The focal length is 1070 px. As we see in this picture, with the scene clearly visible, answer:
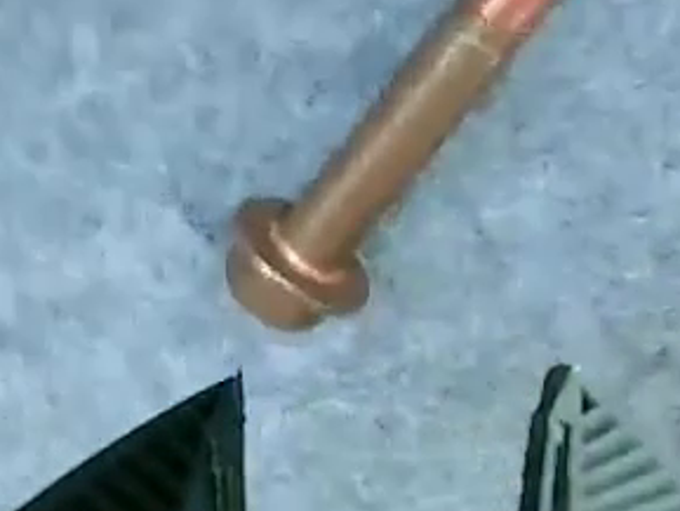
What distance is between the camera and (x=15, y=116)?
5.21 inches

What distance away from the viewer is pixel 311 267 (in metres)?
0.143

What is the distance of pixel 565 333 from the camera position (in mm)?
164

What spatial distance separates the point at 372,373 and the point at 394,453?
0.75 inches

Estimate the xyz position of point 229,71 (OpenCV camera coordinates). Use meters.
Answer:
(-0.014, -0.022, 0.129)

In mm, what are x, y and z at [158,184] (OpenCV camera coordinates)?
(-24, -9, 140)

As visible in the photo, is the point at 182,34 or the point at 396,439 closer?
the point at 182,34

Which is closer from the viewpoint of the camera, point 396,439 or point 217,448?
point 217,448

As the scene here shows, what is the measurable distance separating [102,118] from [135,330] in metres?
0.036

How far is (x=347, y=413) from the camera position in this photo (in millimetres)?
172

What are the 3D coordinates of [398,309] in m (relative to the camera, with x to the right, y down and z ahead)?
(0.009, 0.008, 0.158)

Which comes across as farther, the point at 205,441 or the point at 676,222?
the point at 676,222

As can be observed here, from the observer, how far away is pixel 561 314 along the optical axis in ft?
0.528

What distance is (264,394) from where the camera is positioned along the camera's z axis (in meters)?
0.169

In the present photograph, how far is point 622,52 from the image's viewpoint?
132 mm

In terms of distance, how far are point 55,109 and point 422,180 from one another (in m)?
0.049

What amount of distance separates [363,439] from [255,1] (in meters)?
0.081

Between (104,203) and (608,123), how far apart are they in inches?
2.63

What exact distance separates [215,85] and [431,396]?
0.215ft

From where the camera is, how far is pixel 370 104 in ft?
0.439

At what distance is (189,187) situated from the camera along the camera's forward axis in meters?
0.140
